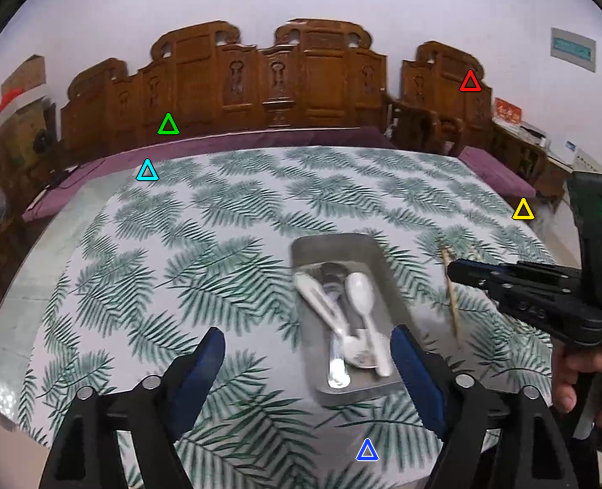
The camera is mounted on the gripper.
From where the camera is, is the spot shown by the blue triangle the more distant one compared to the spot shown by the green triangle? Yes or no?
no

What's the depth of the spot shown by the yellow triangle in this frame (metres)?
0.971

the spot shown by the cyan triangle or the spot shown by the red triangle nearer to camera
spot shown by the cyan triangle

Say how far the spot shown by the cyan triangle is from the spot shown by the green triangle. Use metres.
0.738

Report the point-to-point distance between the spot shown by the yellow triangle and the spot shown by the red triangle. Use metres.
0.890

